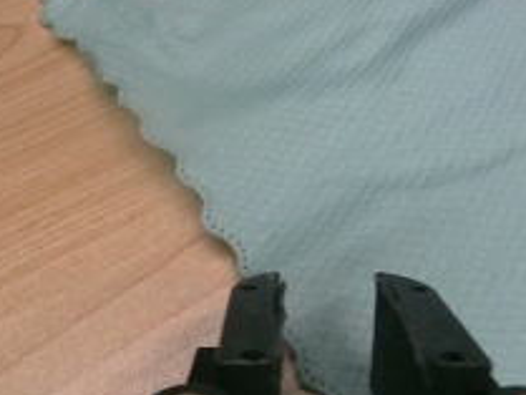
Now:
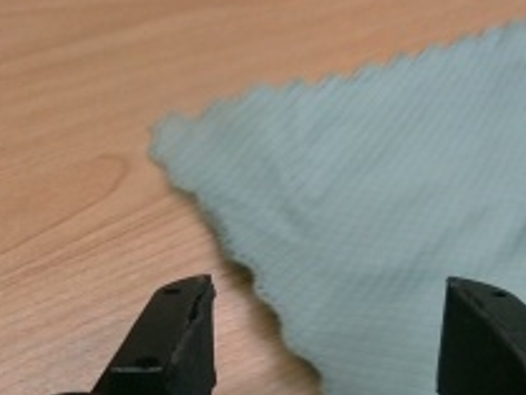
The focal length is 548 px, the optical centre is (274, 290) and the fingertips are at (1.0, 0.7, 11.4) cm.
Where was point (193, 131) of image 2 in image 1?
out of view
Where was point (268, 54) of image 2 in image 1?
out of view
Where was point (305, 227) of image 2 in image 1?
[180, 60]
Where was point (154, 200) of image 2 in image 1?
[42, 55]
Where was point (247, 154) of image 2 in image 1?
[128, 7]
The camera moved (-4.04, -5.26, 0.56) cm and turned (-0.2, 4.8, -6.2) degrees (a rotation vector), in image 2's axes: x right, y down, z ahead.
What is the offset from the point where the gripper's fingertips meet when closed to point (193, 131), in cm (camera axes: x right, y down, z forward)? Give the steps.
In image 1: out of view, so can't triangulate
Estimated depth: about 15.9 cm
Right of the camera = (x - centre x) * depth / focal length = (193 - 274) * 15.9 / 548 = -2.4 cm
Down from the camera = (y - centre y) * depth / focal length = (131 - 290) * 15.9 / 548 = -4.6 cm
Offset = (right, down, depth) - fingertips = (-2.4, -4.6, 15.9) - (1.0, 0.7, 11.4) = (-3.4, -5.3, 4.5) cm
Between the fingers? no
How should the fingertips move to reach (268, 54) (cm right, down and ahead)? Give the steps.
In image 1: out of view, so can't triangulate
Estimated depth: about 17.9 cm
Right of the camera = (x - centre x) * depth / focal length = (268 - 274) * 17.9 / 548 = -0.2 cm
Down from the camera = (y - centre y) * depth / focal length = (54 - 290) * 17.9 / 548 = -7.7 cm
Offset = (right, down, depth) - fingertips = (-0.2, -7.7, 17.9) - (1.0, 0.7, 11.4) = (-1.2, -8.4, 6.5) cm
Between the fingers? no
